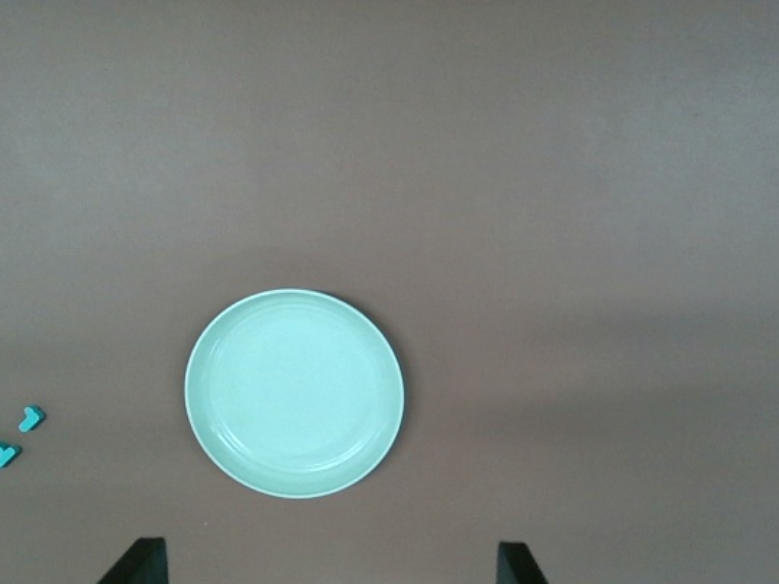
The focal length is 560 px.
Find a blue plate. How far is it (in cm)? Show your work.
Pixel: (294, 380)
Edges: (186, 393), (403, 393)
Span in the image = 403 - 186 = 217 px
Actual span ≈ 19.8 cm
Distance from the camera = focal length · actual span / span in the image = 560 · 19.8 / 217 = 51.1 cm
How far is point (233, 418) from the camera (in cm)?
53.4
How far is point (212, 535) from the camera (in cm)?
57.0
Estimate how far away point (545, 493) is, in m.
0.549
